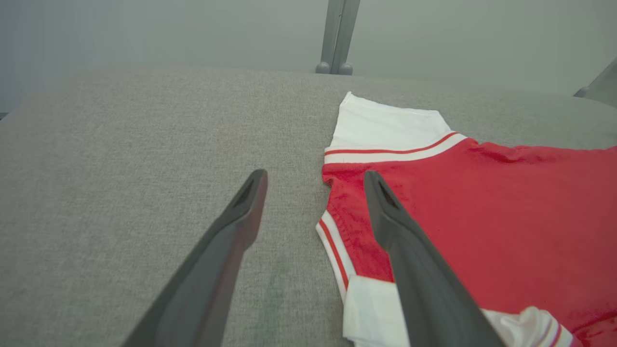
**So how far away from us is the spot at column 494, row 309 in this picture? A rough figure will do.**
15 centimeters, roughly.

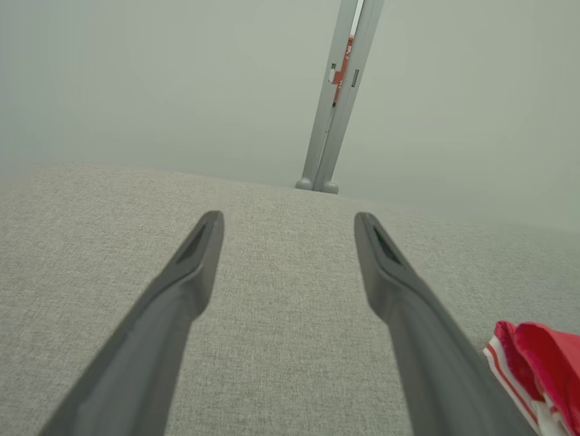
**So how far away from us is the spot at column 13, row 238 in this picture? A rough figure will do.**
26 centimeters, roughly.

